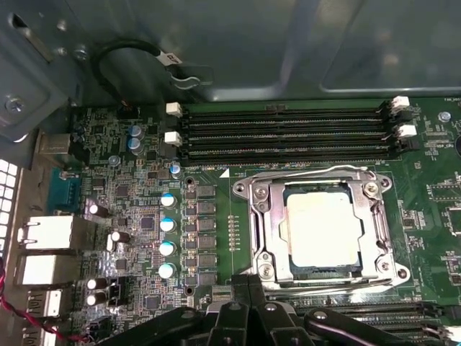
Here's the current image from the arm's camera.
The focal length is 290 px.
To grasp the cpu at pixel (322, 229), the gripper must open about 1.8 in.
Relative to the camera, the cpu at pixel (322, 229) sits at a depth of 6.6 in.
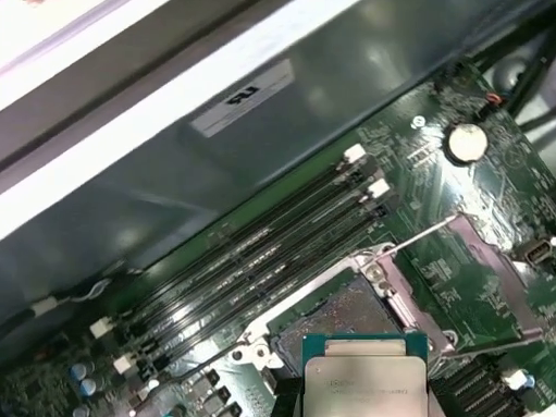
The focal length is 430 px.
To grasp the round battery at pixel (467, 142), the gripper must open about 0.9 in.
Relative to the camera, the socket at pixel (345, 321) sits at a depth of 8.7 in.
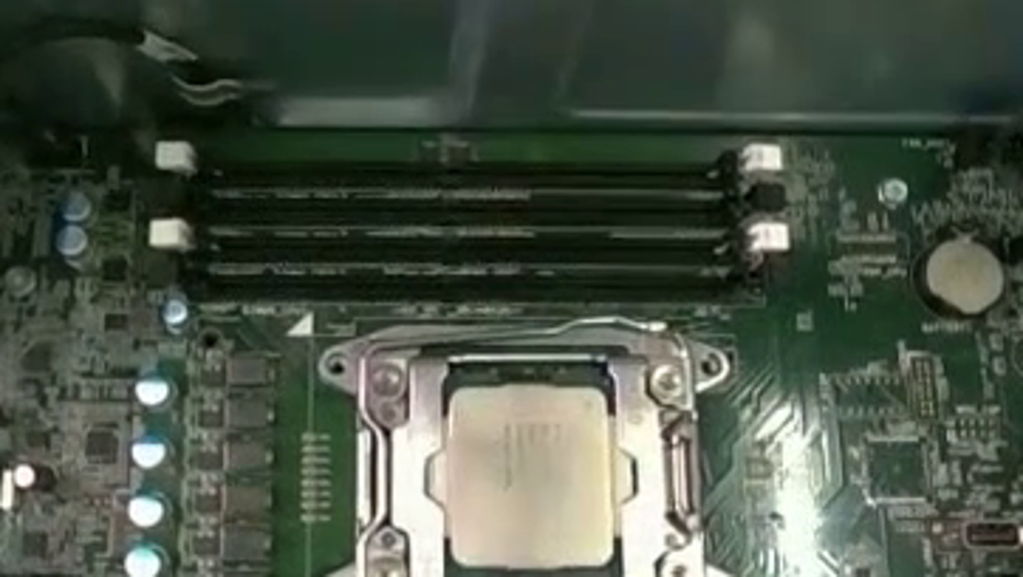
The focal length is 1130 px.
To grasp the coin battery at pixel (956, 270), the gripper must open about 0.8 in.
Relative to the camera, the motherboard socket at pixel (377, 468) sits at a depth of 10.7 in.
